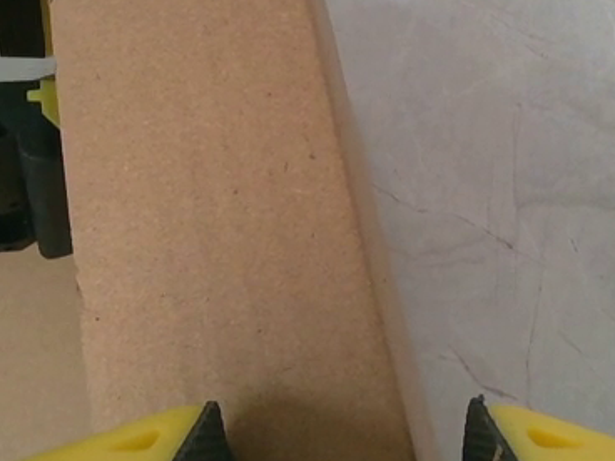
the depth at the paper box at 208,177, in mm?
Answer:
109
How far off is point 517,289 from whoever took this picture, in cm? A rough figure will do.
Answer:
24
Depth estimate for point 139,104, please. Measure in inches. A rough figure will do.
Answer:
5
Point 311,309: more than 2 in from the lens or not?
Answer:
yes
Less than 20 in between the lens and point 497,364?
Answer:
yes
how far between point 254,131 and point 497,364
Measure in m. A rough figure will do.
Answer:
0.16
